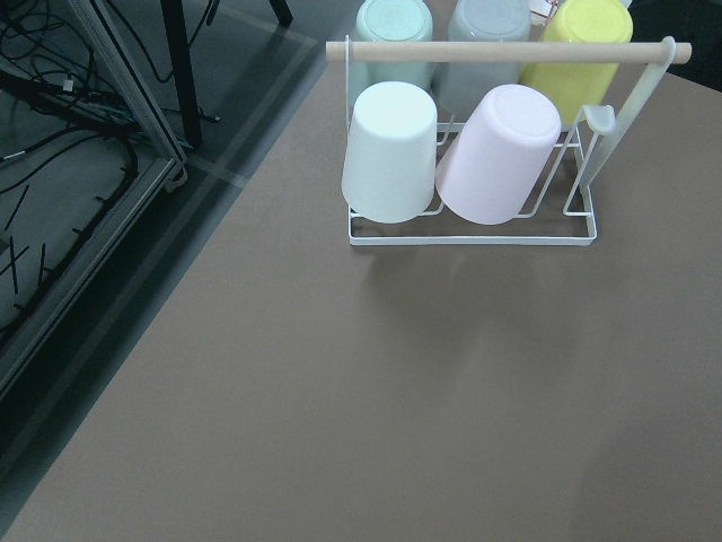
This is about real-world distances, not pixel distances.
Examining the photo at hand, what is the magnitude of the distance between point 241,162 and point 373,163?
1273 mm

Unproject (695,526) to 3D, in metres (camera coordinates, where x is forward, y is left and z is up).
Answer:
(0.400, -0.257, -0.194)

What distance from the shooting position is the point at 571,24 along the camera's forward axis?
386 mm

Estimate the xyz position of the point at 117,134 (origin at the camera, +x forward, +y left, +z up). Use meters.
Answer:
(1.417, 0.659, 0.376)

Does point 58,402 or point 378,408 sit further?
point 58,402

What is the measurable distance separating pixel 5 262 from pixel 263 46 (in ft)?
3.325

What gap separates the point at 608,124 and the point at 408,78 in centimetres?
15.3

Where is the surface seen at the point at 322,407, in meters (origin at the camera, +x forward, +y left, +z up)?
(0.438, 0.033, -0.111)

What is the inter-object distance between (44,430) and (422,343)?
118.5cm

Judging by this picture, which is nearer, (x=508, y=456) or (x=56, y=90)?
(x=508, y=456)

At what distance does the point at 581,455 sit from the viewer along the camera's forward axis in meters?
0.421

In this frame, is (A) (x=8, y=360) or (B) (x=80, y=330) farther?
(B) (x=80, y=330)

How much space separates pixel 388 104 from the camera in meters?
0.355

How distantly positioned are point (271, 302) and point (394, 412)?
146mm

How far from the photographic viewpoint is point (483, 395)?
0.440 m

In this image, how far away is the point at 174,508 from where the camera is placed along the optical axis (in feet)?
1.341

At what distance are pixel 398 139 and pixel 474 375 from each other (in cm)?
21.4

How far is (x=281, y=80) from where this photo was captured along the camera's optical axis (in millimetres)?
1679

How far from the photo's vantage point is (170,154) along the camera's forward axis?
4.558 ft

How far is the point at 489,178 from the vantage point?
1.226 ft

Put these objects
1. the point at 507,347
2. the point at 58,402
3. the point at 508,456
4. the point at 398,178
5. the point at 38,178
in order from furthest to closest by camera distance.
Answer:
the point at 38,178 > the point at 58,402 > the point at 507,347 > the point at 508,456 > the point at 398,178

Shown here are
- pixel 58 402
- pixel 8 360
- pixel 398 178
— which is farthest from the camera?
pixel 58 402

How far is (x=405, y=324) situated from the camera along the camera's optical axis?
0.464 metres
